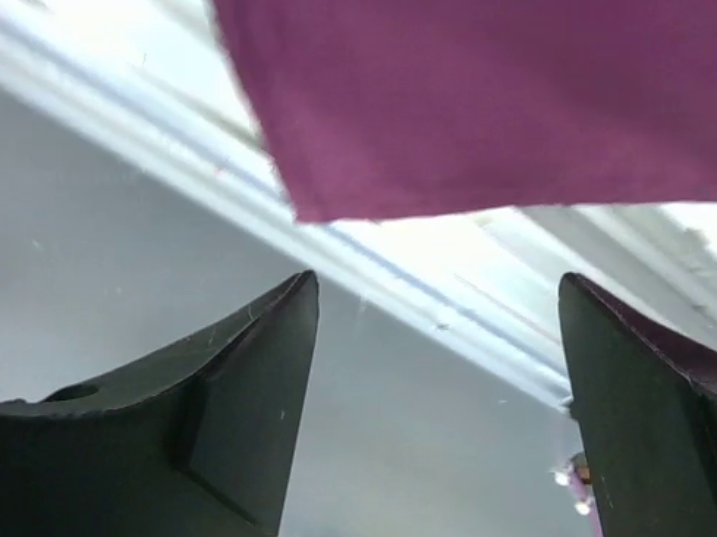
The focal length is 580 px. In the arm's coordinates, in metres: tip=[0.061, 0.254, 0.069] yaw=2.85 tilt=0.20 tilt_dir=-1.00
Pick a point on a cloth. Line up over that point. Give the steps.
Cloth: at (462, 33)
Where the gripper would land: (467, 149)
Error right in the image ≈ -0.003 m
Error up in the image ≈ 0.041 m
Image right, in the arm's axes = (cos(yaw), sin(yaw)) = (cos(2.85), sin(2.85)) = (-0.958, 0.287)
Image up, in the arm's axes = (-sin(yaw), cos(yaw)) = (-0.287, -0.958)
Move = error right · image right + error up · image up = -0.003 · (-0.958, 0.287) + 0.041 · (-0.287, -0.958) = (-0.009, -0.040) m
Goal = tip + move = (0.061, 0.254) + (-0.009, -0.040) = (0.052, 0.214) m
Length of the move = √((-0.009)² + (-0.040)²) = 0.041 m
Already lined up (within 0.02 m)? 0.041 ≥ 0.02, so no
